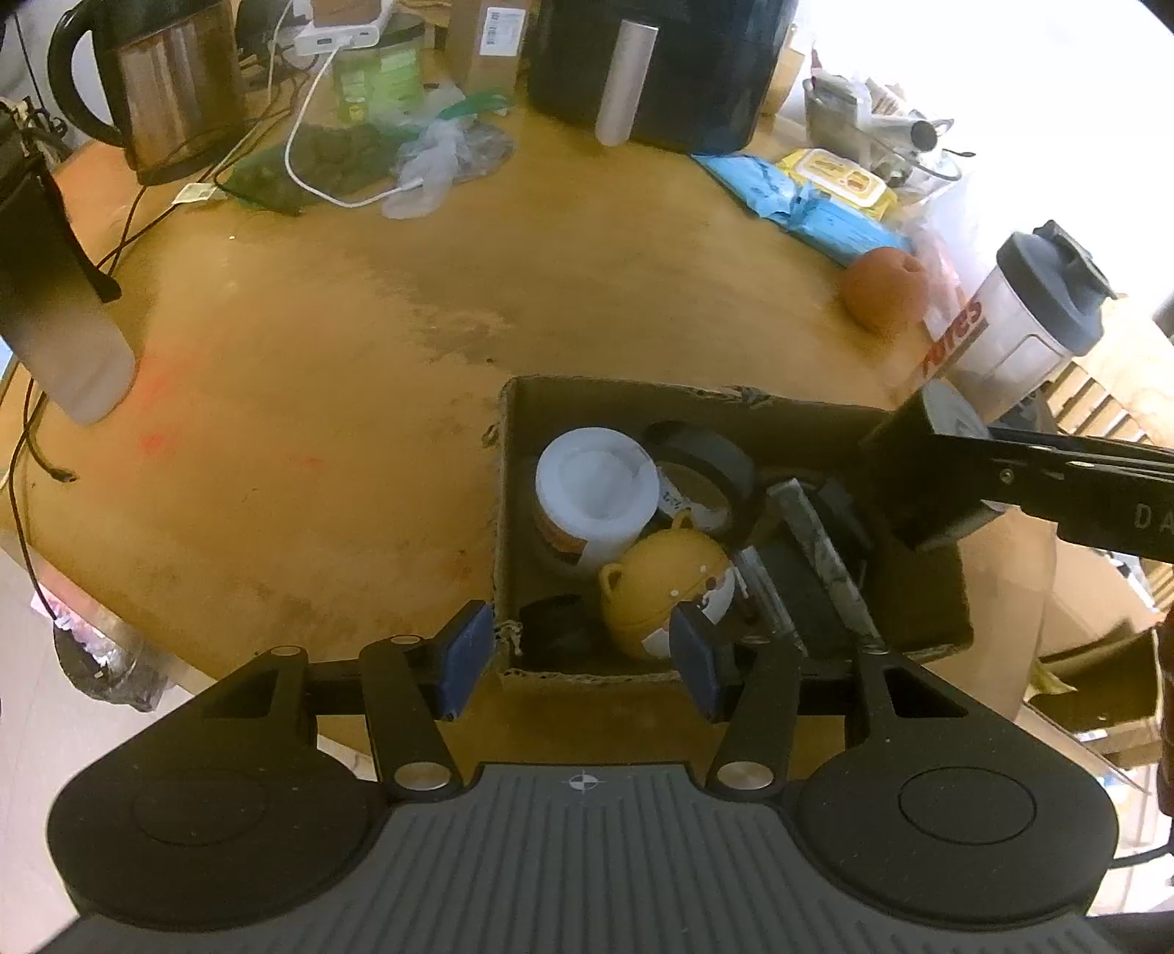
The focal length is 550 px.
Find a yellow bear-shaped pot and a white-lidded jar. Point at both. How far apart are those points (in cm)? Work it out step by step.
Yellow bear-shaped pot: pixel (661, 588), depth: about 23.1 cm
White-lidded jar: pixel (595, 489), depth: about 23.1 cm
Difference in the image plane: about 5.1 cm
Depth difference = 23.1 - 23.1 = 0.0 cm
Straight-line distance = sqrt(difference in the image plane^2 + depth difference^2) = sqrt(5.1^2 + 0.0^2) = 5.1 cm
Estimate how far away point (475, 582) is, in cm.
26.9
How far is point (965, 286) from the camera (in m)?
0.38
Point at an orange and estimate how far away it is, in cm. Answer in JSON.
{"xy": [881, 287], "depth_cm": 37.0}
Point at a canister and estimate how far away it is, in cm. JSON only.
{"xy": [925, 470], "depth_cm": 15.8}
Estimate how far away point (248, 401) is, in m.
0.29
